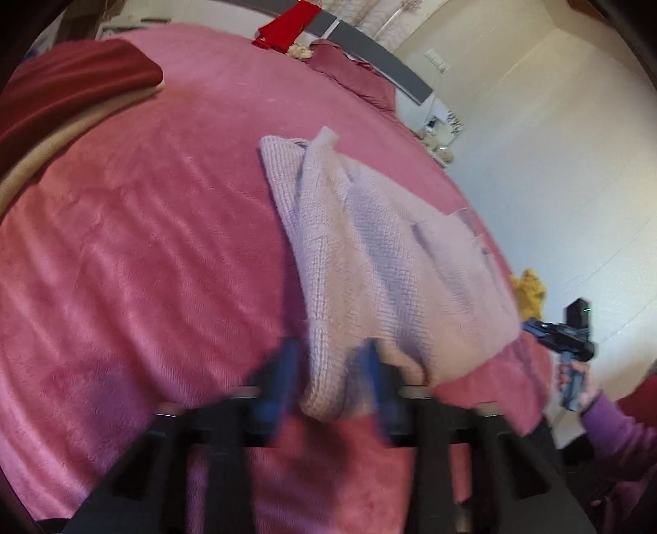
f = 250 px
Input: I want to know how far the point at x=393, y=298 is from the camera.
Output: 17 cm.
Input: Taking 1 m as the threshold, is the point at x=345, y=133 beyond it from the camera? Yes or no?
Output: No.
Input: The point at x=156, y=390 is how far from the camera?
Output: 10 cm.
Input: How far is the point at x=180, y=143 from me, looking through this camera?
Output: 20 cm.
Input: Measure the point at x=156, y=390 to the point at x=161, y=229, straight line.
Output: 11 cm.
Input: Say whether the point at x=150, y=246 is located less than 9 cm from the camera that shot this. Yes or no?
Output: No.
